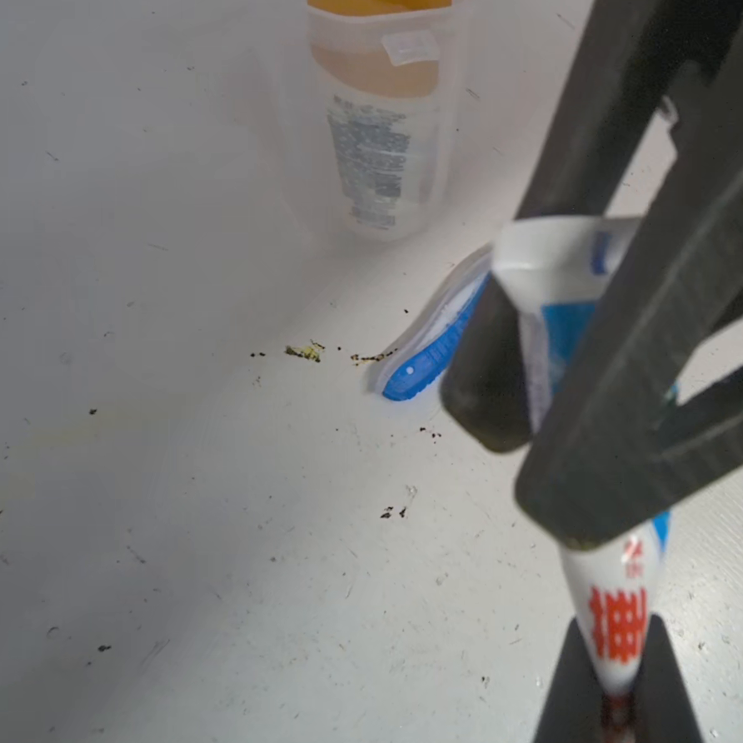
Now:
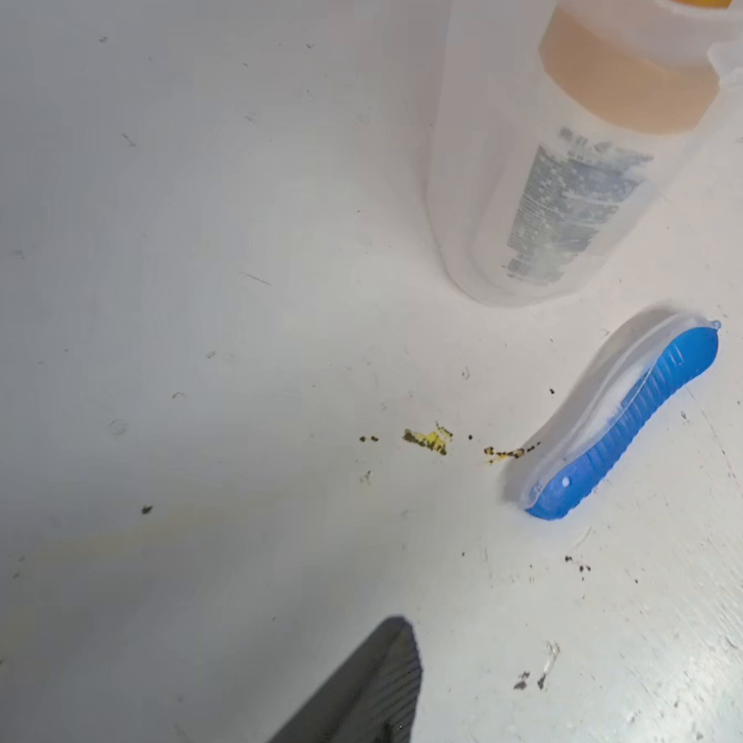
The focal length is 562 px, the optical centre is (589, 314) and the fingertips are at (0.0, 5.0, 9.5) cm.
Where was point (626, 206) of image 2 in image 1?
[413, 156]
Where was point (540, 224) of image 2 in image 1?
[355, 174]
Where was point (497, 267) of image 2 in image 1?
[347, 216]
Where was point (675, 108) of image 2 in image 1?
[401, 77]
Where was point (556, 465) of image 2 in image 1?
[403, 360]
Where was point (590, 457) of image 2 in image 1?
[430, 353]
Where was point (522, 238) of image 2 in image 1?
[350, 187]
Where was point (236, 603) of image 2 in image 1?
[164, 469]
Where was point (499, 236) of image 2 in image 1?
[337, 188]
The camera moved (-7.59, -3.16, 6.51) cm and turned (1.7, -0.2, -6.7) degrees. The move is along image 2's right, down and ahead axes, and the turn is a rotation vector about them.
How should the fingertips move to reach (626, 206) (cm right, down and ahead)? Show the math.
In image 1: (413, 156)
Lens distortion: small
Corrected for the turn = (413, 156) rotated by (-1.7, 0.2, 6.7) degrees = (435, 155)
Shift in x = 435 − 626 = -191 px
Pixels from centre = 435 − 589 = -154 px
Depth = (focal length × move right − pixels from centre × move ahead) / shift = (562 × (-7.59) − (-154) × 6.51) / (-191) = (-4265.58 − (-1002.54)) / (-191) = -3263.04 / (-191) = 17.1 cm
Right of the camera ≈ 1.1 cm
Down from the camera ≈ -3.1 cm
Offset = (right, down, depth) − fingertips = (1.1, -3.1, 17.1) − (0.0, 5.0, 9.5) = (1.1, -8.1, 7.6) cm
Between the fingers? no
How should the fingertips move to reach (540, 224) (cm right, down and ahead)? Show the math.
In image 1: (355, 174)
Lens distortion: small
Corrected for the turn = (355, 174) rotated by (-1.7, 0.2, 6.7) degrees = (376, 166)
Shift in x = 376 − 540 = -164 px
Pixels from centre = 376 − 589 = -213 px
Depth = (focal length × move right − pixels from centre × move ahead) / shift = (562 × (-7.59) − (-213) × 6.51) / (-164) = (-4265.58 − (-1386.63)) / (-164) = -2878.95 / (-164) = 17.6 cm
Right of the camera ≈ -1.5 cm
Down from the camera ≈ -2.6 cm
Offset = (right, down, depth) − fingertips = (-1.5, -2.6, 17.6) − (0.0, 5.0, 9.5) = (-1.5, -7.6, 8.1) cm
Between the fingers? no
